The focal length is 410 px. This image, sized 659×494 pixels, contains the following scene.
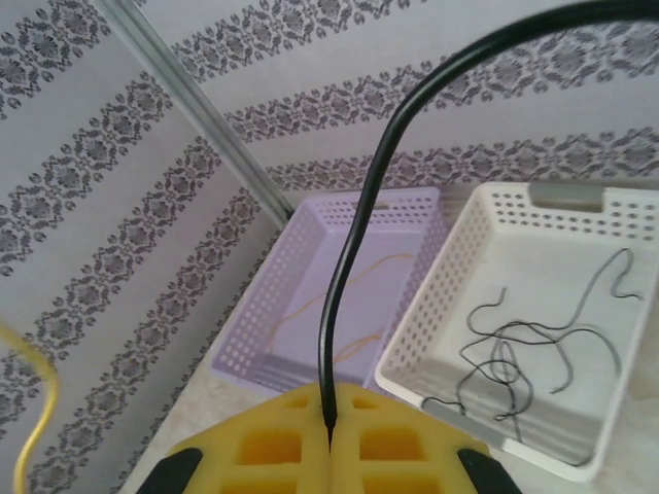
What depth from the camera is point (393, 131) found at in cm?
7.7

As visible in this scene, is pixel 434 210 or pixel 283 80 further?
pixel 283 80

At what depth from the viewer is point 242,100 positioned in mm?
685

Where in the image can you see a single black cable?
(348, 248)

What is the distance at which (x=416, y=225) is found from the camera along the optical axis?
0.635 metres

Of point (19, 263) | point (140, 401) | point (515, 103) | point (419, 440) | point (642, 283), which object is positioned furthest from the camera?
point (140, 401)

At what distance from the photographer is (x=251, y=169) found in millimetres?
817

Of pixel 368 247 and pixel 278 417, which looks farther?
pixel 368 247

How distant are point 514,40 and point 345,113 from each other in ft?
1.871

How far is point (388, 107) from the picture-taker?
0.566m

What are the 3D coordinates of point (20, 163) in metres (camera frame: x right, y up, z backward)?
(-0.418, 0.119, -0.541)

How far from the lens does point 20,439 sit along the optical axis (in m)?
0.563

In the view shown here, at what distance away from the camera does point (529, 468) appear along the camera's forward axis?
0.380 metres

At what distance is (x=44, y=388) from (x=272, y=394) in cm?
36.0

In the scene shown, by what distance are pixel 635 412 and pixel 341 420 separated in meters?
0.423

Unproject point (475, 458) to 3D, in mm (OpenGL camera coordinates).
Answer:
(22, -31, -61)

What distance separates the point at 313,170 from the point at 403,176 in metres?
0.178

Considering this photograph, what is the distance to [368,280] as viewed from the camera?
0.630 metres
